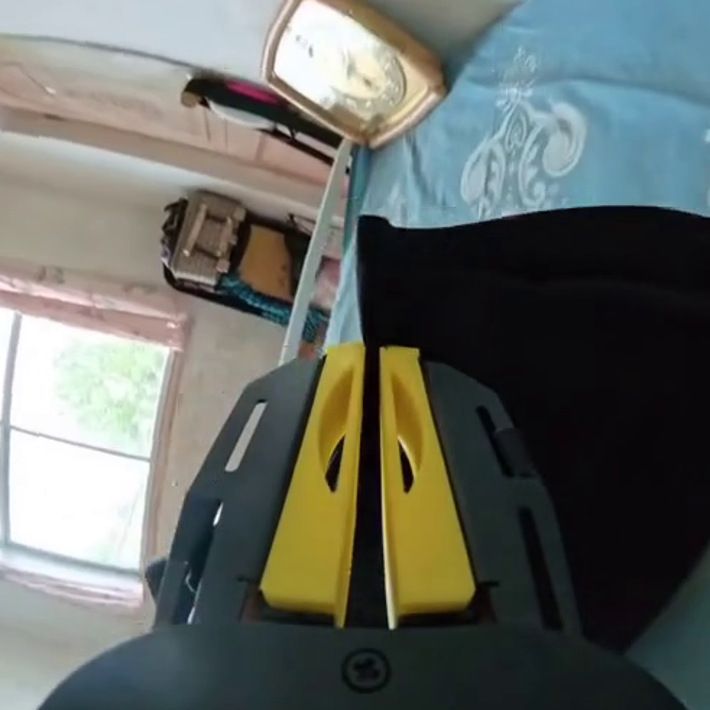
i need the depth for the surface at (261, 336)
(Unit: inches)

180.4 inches.

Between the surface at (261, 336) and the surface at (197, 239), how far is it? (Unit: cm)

158.6 centimeters.

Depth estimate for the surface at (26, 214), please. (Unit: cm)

324.1 centimeters.

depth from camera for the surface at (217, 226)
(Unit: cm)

327.3 centimeters.

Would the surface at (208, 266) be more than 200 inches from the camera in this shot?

No.

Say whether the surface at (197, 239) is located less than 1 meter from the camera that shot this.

No.

